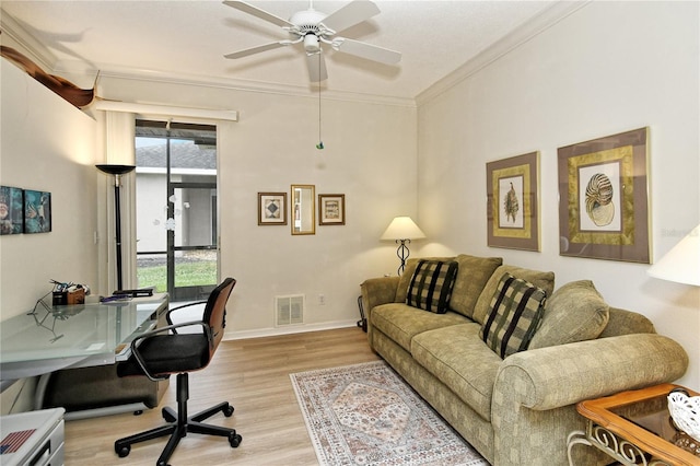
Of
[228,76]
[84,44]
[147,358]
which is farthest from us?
[228,76]

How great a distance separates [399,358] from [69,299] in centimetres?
255

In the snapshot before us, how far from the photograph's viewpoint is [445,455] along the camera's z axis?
6.43 feet

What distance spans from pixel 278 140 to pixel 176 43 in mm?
1373

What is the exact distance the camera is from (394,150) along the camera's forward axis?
4.54 metres

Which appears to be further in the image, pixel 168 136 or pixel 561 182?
pixel 168 136

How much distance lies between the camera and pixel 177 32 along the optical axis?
9.30ft

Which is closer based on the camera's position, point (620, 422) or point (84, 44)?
point (620, 422)

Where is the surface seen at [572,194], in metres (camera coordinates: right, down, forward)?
(1.59, -0.28, 2.43)

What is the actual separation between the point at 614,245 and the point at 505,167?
115 centimetres

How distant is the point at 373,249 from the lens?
448 cm

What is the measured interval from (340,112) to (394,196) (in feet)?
4.22

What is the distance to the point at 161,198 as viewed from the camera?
380 centimetres

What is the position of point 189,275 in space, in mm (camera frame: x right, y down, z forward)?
(-1860, 489, 3943)

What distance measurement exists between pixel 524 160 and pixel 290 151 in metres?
2.55

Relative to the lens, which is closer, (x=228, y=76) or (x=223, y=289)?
(x=223, y=289)

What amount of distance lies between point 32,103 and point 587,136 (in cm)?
387

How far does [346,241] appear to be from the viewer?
4359mm

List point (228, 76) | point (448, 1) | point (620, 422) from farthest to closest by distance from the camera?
1. point (228, 76)
2. point (448, 1)
3. point (620, 422)

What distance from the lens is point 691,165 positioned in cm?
178

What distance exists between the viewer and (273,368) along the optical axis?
3152mm

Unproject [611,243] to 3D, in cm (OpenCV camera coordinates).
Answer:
(167, 7, 217)

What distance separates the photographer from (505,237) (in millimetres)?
3080
